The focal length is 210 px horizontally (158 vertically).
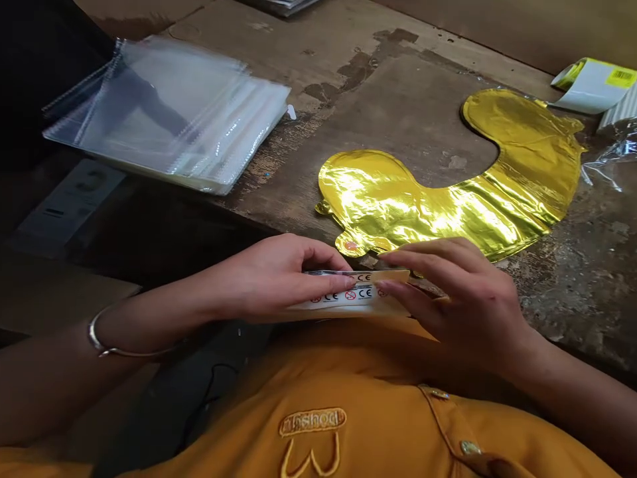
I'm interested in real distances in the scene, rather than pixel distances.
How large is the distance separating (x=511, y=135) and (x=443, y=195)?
188 millimetres

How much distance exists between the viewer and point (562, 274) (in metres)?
0.24

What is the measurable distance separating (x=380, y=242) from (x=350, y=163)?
5.74 inches

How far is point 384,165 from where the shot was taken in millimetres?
278

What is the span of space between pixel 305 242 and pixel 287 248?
0.68 inches

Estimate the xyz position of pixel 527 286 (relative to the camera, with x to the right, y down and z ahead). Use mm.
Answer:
(267, 81, 239)

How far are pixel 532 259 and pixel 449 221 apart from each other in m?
0.13

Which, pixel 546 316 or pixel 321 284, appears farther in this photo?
pixel 546 316

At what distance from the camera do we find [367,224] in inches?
9.91

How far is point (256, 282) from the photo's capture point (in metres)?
0.14

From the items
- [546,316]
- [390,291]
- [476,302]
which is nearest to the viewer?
[476,302]

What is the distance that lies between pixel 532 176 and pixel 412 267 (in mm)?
318

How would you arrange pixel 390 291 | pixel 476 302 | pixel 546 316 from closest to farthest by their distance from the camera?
pixel 476 302 < pixel 390 291 < pixel 546 316

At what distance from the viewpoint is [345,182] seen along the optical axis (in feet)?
0.88

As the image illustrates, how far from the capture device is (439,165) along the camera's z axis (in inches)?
11.28

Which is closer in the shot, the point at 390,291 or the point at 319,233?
the point at 390,291

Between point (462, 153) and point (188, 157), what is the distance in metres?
0.36

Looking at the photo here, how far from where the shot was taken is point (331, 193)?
10.30 inches

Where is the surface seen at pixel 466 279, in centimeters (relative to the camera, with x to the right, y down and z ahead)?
(9.3, 3.4, 12.2)

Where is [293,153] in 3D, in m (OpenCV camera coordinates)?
(-0.033, -0.151, 0.287)

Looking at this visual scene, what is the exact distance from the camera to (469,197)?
0.853 feet

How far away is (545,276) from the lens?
0.24m

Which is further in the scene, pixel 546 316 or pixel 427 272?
pixel 546 316
